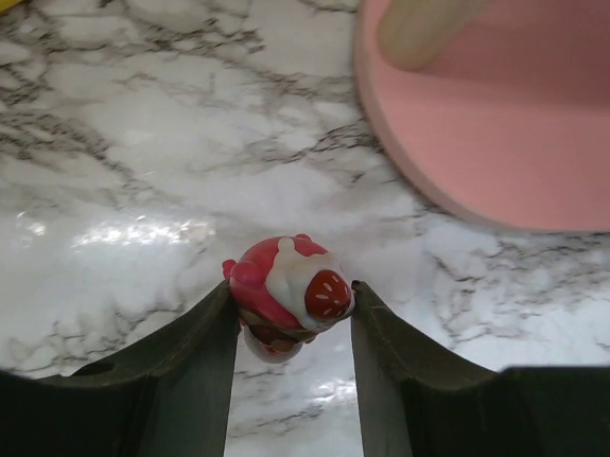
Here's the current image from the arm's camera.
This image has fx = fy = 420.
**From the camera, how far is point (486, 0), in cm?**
14.2 centimeters, roughly.

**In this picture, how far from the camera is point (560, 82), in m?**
The depth is 0.208 meters.

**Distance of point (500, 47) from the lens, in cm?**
It's roughly 20.2 centimeters from the lens.

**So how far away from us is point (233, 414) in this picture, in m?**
It's about 0.190 meters away.

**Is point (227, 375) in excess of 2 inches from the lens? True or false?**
True.

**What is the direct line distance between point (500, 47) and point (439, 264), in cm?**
About 11.2 centimeters apart.

